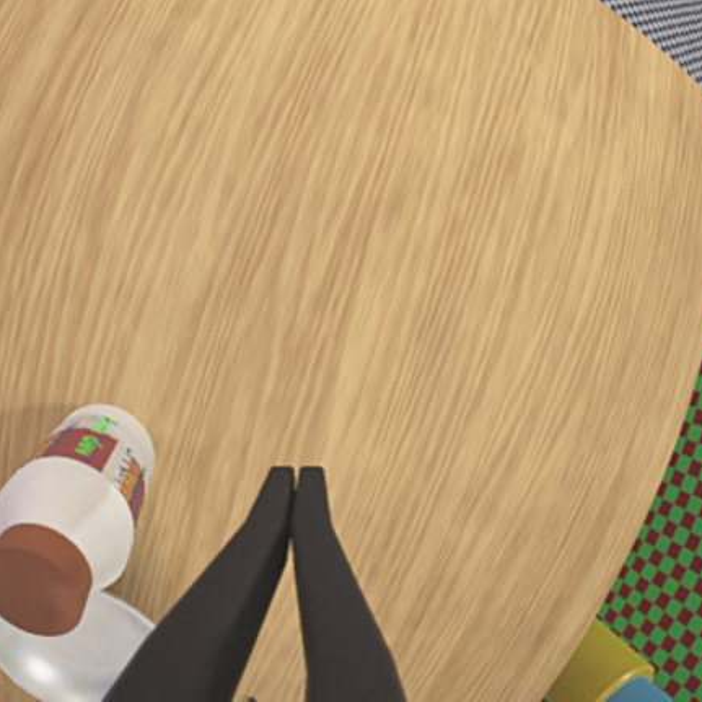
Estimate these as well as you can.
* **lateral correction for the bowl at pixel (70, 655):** 134 millimetres to the left
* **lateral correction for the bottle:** 64 millimetres to the left
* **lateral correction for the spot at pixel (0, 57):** 142 millimetres to the left
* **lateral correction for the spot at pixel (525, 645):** 138 millimetres to the right
